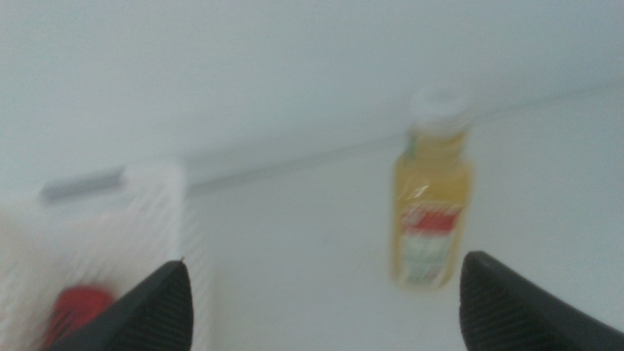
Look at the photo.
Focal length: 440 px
(1) What is the projected distance from the fingertips to the bottle seen at (432, 170) along the approach direction (cm)? A rough figure will do.
Solution: Looks like 20cm.
(2) Looking at the image, does the bottle seen at (432, 170) sit to the right of the end effector?
Solution: yes
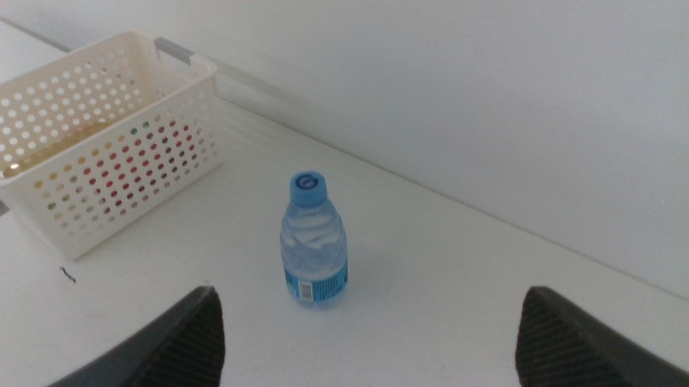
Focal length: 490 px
(3) What is the projected distance from the fingertips to the bottle seen at (312, 235) along the approach direction (cm)? A rough figure will do.
Solution: Looks like 29cm.
(4) Looking at the image, does the bottle seen at (312, 235) sit to the right of the end effector?
Solution: no
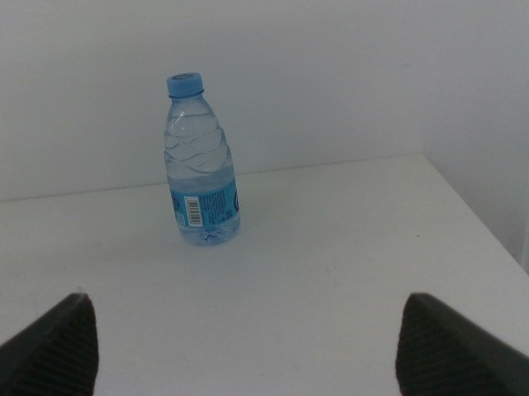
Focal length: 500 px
(5) What is the projected distance from the fingertips to the bottle seen at (197, 153) along the approach direction (cm)? A rough figure will do.
Solution: Looks like 34cm.
(6) Looking at the image, does the bottle seen at (197, 153) sit to the right of the end effector?
Solution: no
